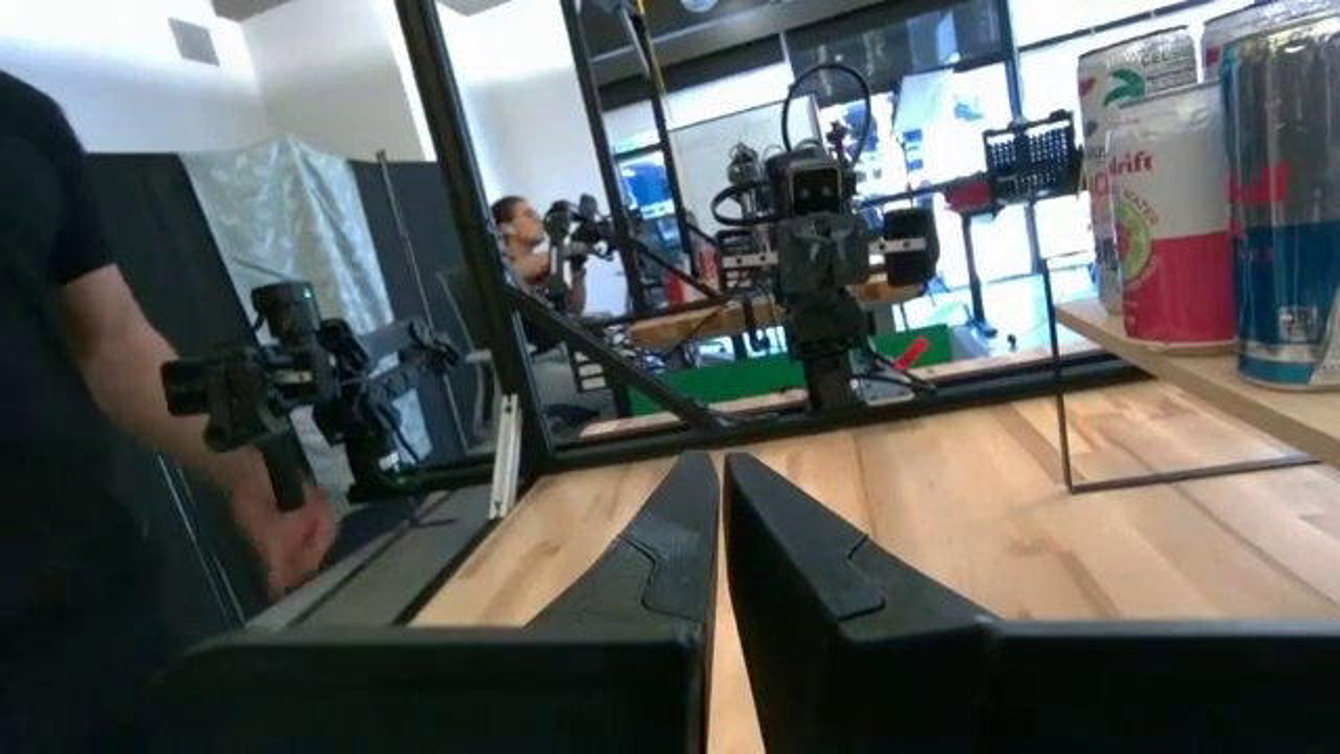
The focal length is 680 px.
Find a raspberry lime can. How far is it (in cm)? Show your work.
Pixel: (1165, 143)
Edge pixels: (1162, 93), (1178, 344)
Span in the image = √((1178 - 1162)² + (344 - 93)²) = 252 px
Physical span ≈ 11.5 cm
Depth = focal length × physical span / span in the image = 680 × 11.5 / 252 = 31.0 cm
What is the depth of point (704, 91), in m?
3.874
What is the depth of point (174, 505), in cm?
240.9
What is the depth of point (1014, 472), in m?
0.564
